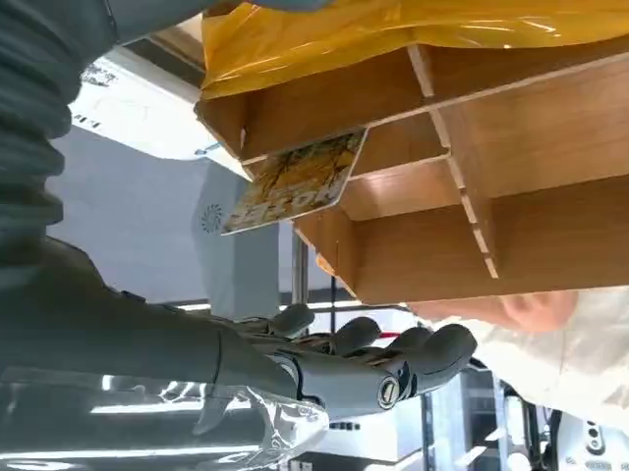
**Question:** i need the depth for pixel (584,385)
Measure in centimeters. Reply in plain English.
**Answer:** Pixel (584,385) sits about 57.5 centimetres away.

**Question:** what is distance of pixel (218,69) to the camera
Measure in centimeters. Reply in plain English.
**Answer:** I'd say 19.4 centimetres.

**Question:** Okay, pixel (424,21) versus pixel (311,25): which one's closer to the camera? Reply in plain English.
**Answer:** Pixel (424,21) is closer to the camera.

